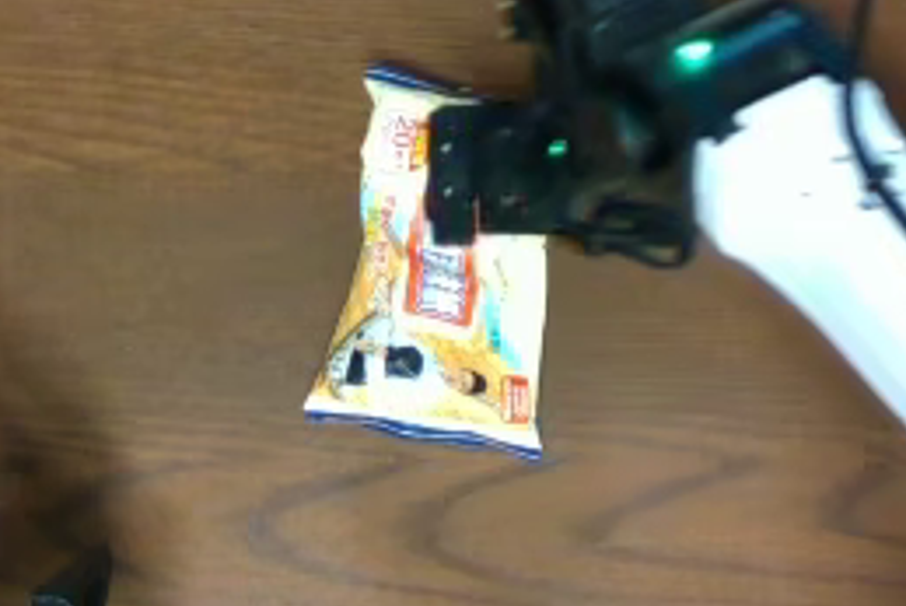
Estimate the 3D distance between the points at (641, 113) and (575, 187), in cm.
13.1
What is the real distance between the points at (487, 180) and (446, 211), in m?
0.03
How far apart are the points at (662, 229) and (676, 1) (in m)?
0.15
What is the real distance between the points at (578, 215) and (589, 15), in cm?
11.5
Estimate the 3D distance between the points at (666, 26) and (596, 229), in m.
0.14
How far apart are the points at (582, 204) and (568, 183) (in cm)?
1.2
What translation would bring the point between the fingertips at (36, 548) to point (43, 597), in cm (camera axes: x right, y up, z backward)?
2.1, -0.6, 8.7
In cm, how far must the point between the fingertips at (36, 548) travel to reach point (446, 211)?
26.4
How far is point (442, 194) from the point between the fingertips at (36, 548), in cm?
26.8
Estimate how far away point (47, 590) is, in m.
0.72
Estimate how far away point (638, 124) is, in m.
0.58
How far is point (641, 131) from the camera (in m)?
0.58
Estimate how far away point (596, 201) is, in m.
0.71
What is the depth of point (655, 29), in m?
0.64
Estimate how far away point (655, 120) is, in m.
0.58
